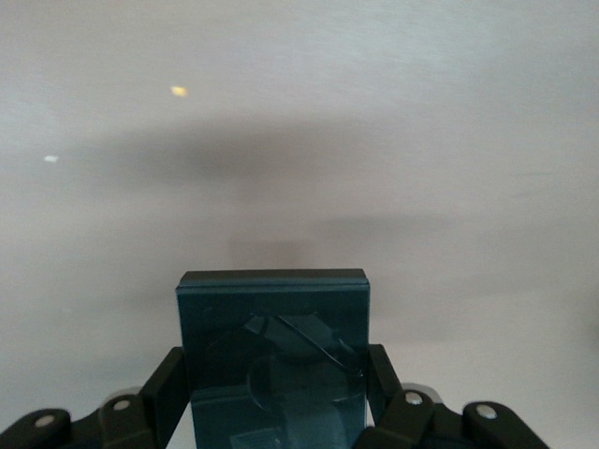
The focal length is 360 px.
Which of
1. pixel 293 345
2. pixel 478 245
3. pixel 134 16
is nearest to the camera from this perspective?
pixel 293 345

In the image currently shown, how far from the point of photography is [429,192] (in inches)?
7.85

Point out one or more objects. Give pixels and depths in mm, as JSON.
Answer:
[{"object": "phone", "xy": [274, 361], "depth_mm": 135}]

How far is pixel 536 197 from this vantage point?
0.653 ft

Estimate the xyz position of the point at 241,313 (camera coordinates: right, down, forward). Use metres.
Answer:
(-0.022, 0.032, 0.130)

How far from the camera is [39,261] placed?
21.9 cm

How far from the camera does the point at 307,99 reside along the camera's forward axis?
0.608 feet

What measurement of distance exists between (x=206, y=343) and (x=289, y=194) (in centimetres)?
9.6

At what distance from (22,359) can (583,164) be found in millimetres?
366

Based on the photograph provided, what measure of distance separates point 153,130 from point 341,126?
0.099 m

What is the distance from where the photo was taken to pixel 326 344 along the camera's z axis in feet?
0.441

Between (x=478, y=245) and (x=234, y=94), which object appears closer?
(x=234, y=94)

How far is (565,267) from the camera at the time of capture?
21.2cm

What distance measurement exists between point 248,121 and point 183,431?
0.223 meters

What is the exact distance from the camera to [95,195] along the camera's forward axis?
0.205m

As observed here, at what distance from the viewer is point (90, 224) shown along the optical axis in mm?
210

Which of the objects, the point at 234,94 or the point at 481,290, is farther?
the point at 481,290

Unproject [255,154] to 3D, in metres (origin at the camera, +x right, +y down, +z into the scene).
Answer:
(-0.025, -0.038, 0.195)
